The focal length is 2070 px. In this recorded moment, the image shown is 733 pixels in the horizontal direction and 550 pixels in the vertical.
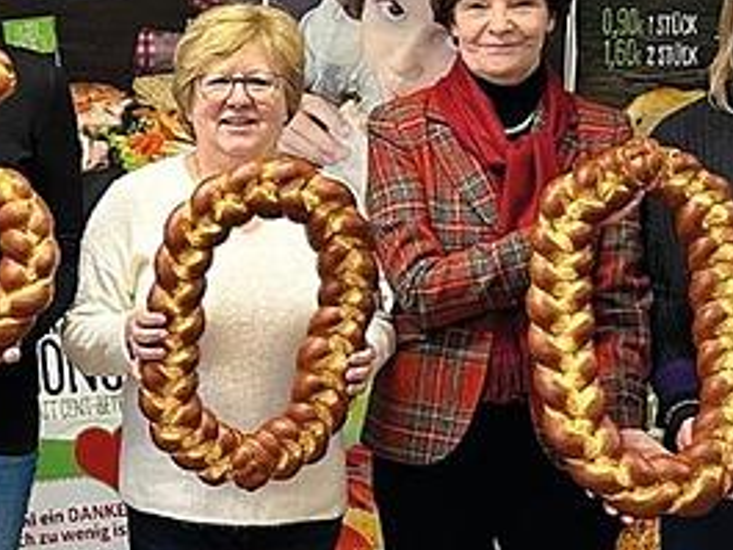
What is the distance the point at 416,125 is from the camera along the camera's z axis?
3338mm

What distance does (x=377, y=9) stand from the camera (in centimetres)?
473

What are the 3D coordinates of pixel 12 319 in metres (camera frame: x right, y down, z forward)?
(-0.53, 0.06, 3.06)

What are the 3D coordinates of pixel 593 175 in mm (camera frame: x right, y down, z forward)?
(342, -150, 3205)

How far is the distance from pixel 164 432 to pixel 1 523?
1.29 feet

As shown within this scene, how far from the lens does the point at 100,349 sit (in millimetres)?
3224

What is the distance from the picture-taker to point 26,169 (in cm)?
329

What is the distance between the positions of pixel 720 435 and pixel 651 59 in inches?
70.3

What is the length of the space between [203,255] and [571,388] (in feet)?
1.92

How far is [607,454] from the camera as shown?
3.14 m

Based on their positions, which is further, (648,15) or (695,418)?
(648,15)

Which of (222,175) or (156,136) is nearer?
(222,175)

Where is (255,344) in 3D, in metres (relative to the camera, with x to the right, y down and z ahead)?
(-0.17, 0.11, 3.27)

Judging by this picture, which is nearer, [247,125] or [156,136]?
[247,125]

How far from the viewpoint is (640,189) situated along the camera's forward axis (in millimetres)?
3231

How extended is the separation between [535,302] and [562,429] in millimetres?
195

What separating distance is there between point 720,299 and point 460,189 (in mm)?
437

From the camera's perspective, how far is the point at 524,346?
3.28 metres

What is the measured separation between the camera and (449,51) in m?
4.75

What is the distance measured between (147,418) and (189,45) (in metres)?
0.59

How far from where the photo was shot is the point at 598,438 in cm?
314
